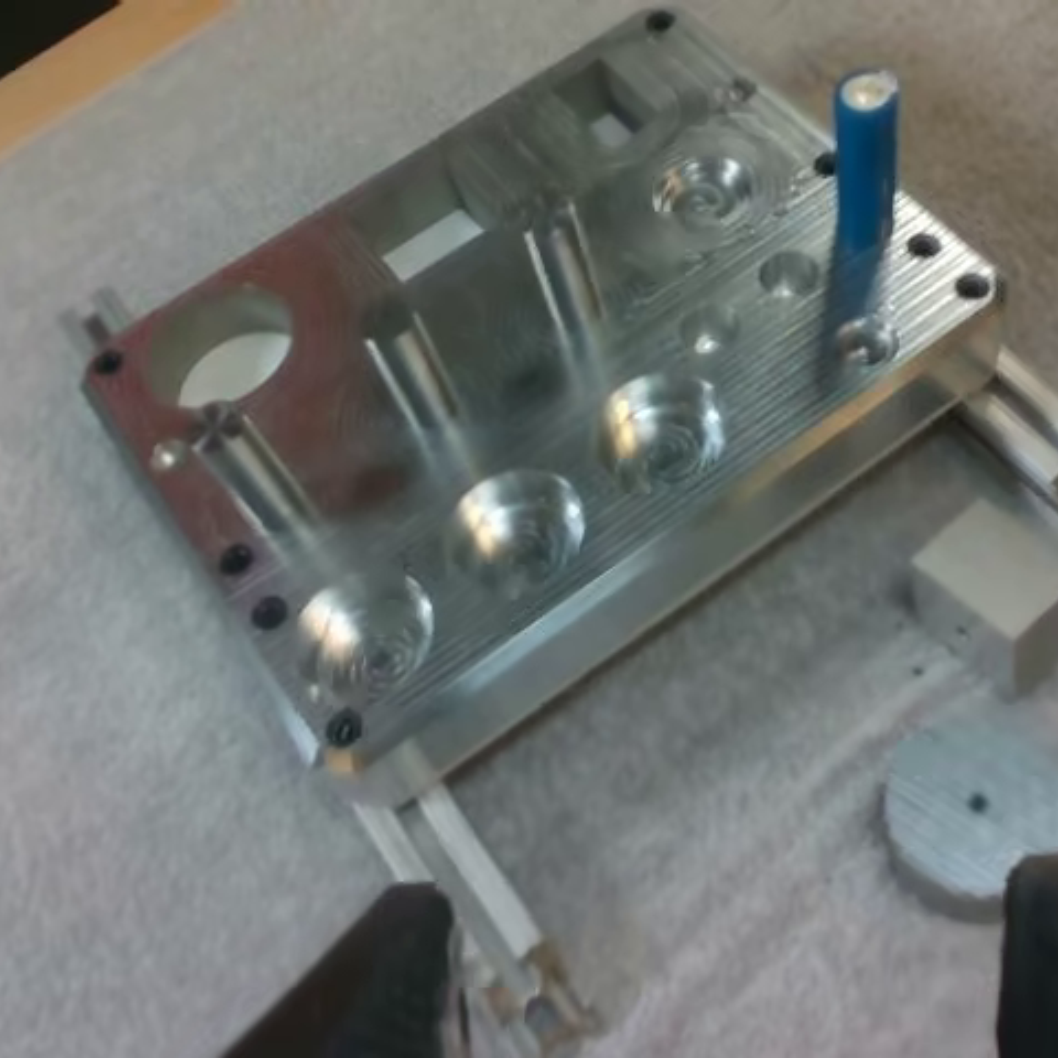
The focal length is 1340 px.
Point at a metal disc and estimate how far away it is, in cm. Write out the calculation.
Position in the image: (981, 794)
Edges: (979, 719), (979, 920)
Size in pixels = 920 - 719 = 201 px
Actual size ≈ 5.3 cm
Distance from the camera = focal length · actual size / size in pixels = 1340 · 5.3 / 201 = 35.3 cm
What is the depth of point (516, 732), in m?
0.418
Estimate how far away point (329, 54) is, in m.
0.586
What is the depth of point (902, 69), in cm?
53.2
